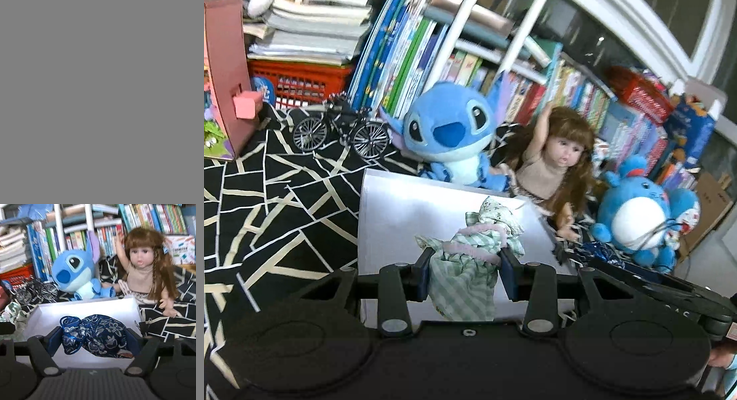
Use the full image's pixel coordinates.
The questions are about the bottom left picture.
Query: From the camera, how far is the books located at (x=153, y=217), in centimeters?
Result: 41.4 cm
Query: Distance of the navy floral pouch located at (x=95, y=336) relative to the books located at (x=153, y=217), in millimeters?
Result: 471 mm
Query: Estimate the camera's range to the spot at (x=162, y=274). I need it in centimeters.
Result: 34.3 cm
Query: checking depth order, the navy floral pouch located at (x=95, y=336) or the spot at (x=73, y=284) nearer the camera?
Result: the navy floral pouch located at (x=95, y=336)
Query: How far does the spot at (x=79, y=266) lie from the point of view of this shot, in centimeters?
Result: 38.8 cm
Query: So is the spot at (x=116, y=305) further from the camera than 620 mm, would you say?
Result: no
